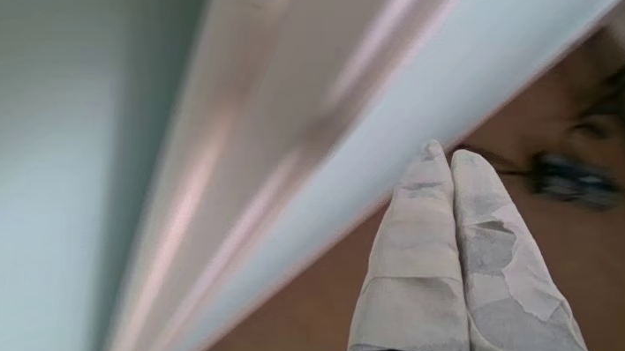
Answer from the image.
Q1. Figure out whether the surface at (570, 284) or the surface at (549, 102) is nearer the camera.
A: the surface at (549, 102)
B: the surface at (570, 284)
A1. B

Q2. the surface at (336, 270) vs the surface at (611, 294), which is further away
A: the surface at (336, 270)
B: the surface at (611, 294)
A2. B

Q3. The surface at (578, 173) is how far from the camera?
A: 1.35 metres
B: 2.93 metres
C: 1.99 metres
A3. A

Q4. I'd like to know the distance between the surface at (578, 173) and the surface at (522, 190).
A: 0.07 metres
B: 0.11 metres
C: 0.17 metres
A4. C

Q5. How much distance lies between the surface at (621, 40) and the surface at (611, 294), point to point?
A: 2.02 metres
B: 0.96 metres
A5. B

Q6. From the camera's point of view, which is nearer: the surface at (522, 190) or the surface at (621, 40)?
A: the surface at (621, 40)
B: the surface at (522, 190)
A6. B

